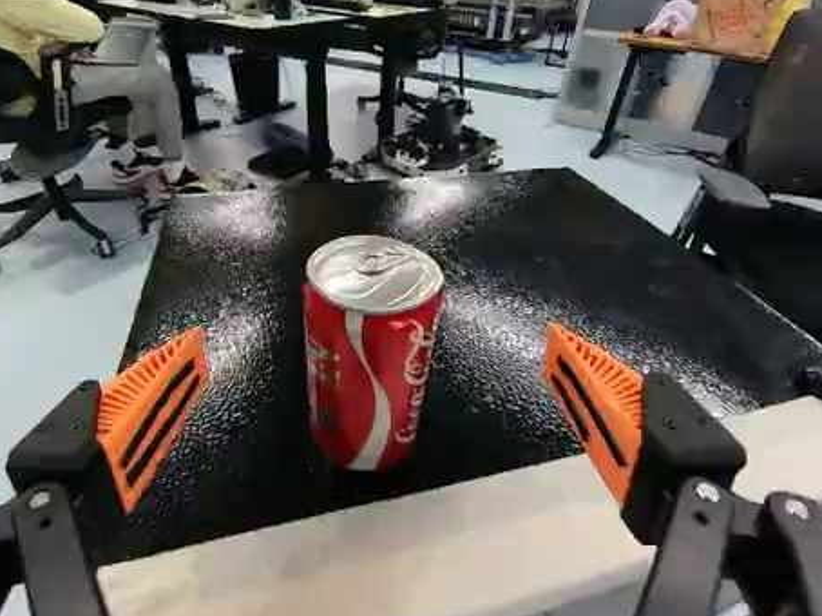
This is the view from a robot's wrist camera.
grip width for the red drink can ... 0.054 m
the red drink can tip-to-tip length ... 0.111 m
